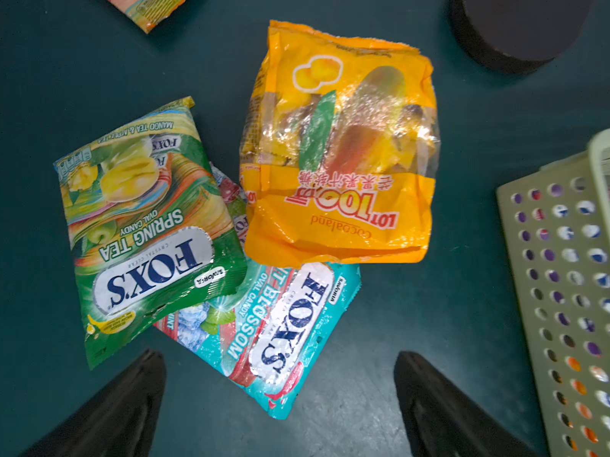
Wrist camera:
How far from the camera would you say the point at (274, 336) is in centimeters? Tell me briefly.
Roughly 20.0 centimetres.
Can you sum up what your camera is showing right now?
Several colorful candy bags lie in a loose pile on a dark surface, with a perforated plastic basket at the right, a round black object at the top right and the dark tips of my gripper at the bottom.
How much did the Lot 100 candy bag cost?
I can't tell what it cost from what I see.
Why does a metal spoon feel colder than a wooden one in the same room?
Metal conducts heat away from your skin faster than wood does, so it feels colder even at the same temperature.
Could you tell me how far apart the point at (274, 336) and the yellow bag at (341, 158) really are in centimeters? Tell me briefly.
Best guess: 13.8 centimetres.
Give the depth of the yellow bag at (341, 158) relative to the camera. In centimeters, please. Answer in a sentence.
The depth is 19.5 centimetres.
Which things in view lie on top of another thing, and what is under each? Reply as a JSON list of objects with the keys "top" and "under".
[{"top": "green Fox's Spring Tea bag", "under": "teal Fox's bag"}, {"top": "yellow-orange Lot 100 bag", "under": "teal Fox's bag"}]
